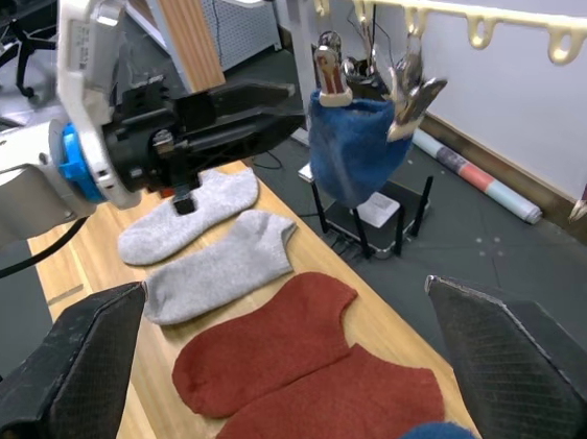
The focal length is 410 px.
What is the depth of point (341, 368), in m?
0.366
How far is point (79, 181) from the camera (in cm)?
24.4
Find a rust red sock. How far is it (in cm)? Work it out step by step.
Position in the image: (258, 351)
Edge pixels: (178, 393), (355, 296)
Size in pixels = sqrt((355 - 178)^2 + (393 - 296)^2) = 202 px
Actual size ≈ 19.0 cm
Distance = focal length * actual size / size in pixels = 410 * 19.0 / 202 = 38.6 cm
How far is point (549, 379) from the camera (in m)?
0.063
